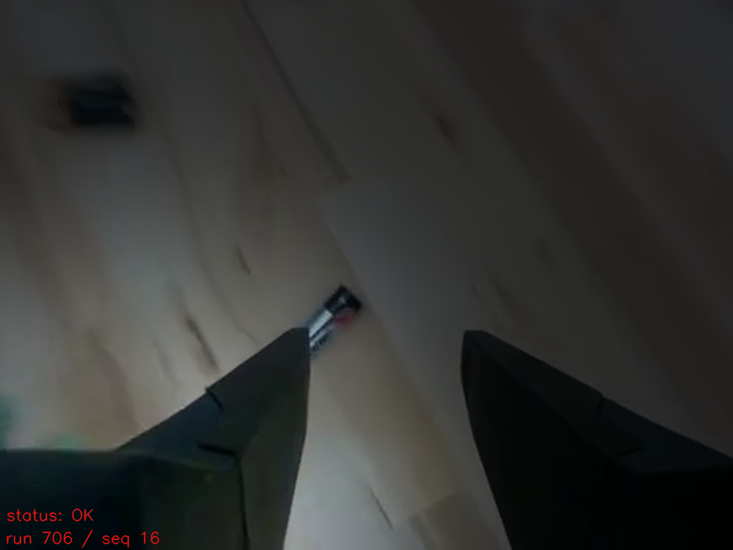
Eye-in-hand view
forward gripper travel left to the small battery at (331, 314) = 12 centimeters
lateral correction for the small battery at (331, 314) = Left
